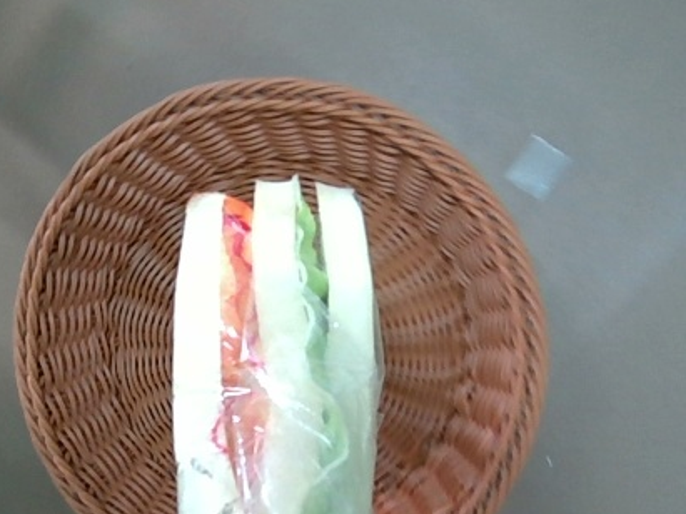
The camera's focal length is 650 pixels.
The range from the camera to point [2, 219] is four hundred sixteen millimetres.
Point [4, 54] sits four hundred fourteen millimetres from the camera.
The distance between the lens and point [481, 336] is three hundred sixty-six millimetres.
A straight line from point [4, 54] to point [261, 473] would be three hundred ninety-three millimetres long.
